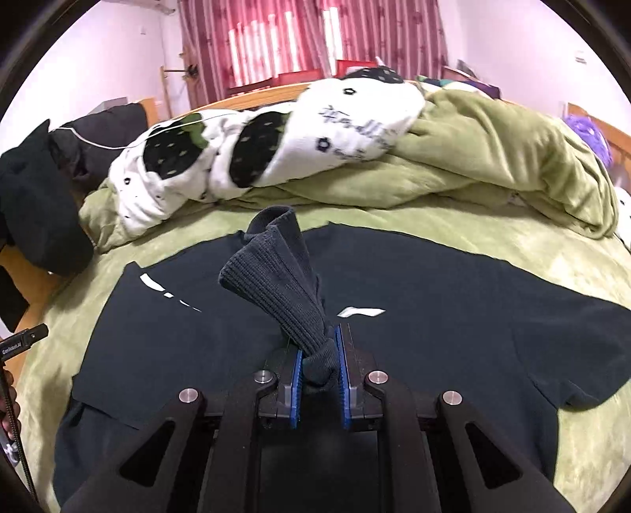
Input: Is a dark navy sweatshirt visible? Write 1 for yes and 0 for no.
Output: 1
